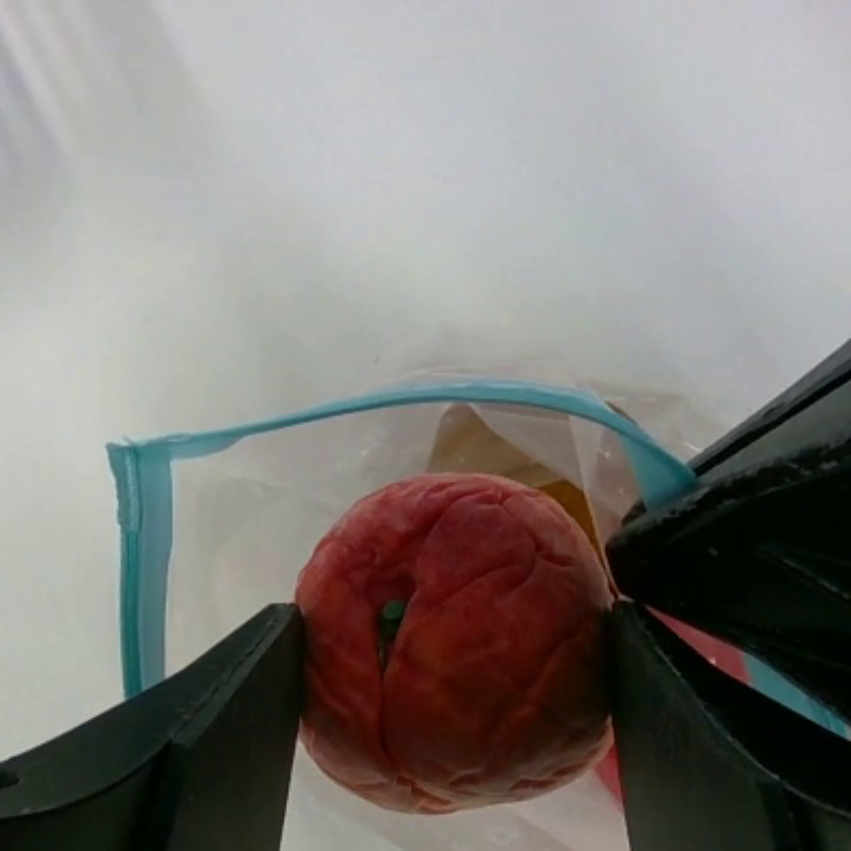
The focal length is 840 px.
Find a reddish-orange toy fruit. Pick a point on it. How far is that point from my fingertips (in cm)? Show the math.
Where the fingertips would meet: pixel (453, 627), depth ≈ 14.9 cm
Reddish-orange toy fruit: pixel (453, 602), depth ≈ 13.2 cm
Forward = object depth - fingertip depth = 13.2 - 14.9 = -1.7 cm
Right of the fingertips ≈ 0.0 cm
Down from the fingertips ≈ -0.6 cm
Distance = √(forward² + right² + down²) = √((-1.7)² + 0.0² + (-0.6)²) = 1.8 cm
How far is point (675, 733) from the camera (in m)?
0.10
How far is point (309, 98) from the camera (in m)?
0.28
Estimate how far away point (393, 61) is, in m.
0.28
